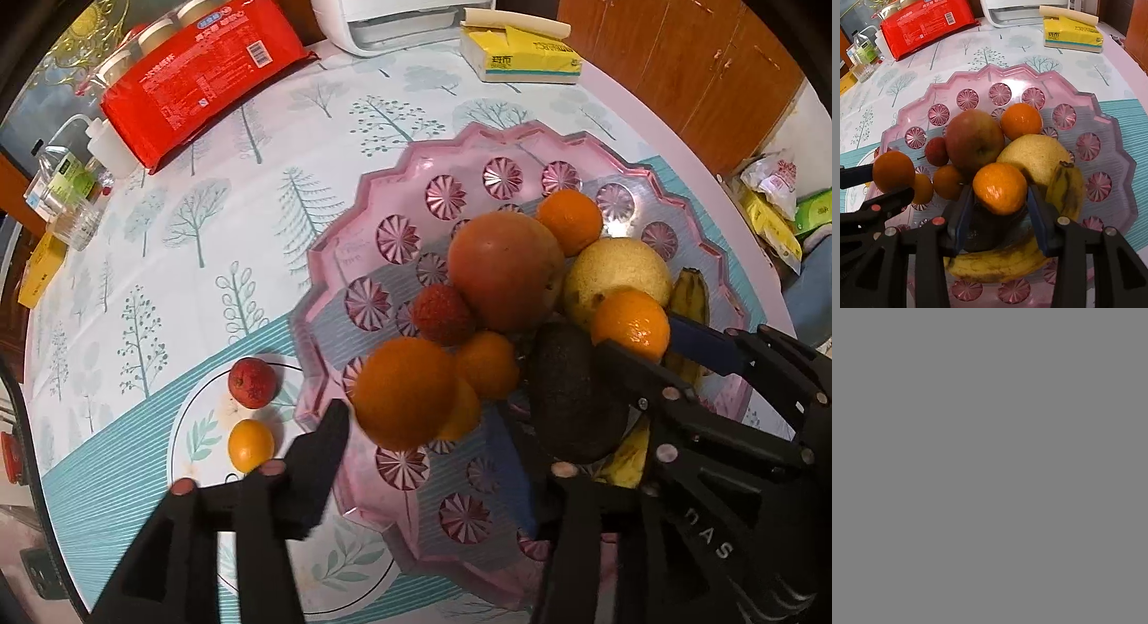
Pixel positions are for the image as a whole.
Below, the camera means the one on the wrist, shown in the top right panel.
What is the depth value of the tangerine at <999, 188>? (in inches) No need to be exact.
4 inches
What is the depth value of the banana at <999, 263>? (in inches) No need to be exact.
4 inches
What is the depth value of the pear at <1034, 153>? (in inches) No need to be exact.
5 inches
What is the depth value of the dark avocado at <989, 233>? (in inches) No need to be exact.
5 inches
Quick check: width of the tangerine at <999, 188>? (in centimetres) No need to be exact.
4 centimetres
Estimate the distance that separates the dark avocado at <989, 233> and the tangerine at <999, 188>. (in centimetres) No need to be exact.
5 centimetres
